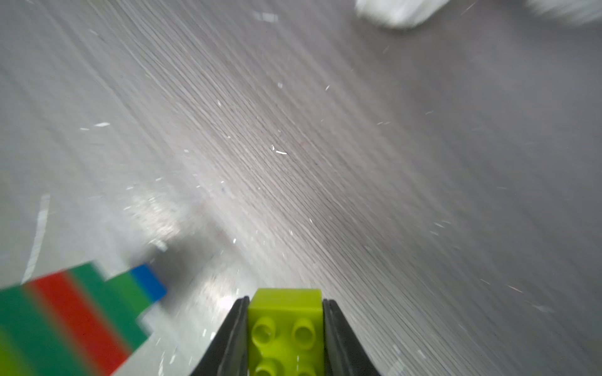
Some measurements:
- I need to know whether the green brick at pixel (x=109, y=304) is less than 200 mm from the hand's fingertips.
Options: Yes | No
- Yes
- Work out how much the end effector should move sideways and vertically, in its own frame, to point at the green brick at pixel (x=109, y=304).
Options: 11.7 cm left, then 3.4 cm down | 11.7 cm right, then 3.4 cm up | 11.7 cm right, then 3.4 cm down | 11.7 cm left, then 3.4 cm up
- 11.7 cm left, then 3.4 cm down
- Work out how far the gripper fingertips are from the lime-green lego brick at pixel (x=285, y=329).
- 1.2 cm
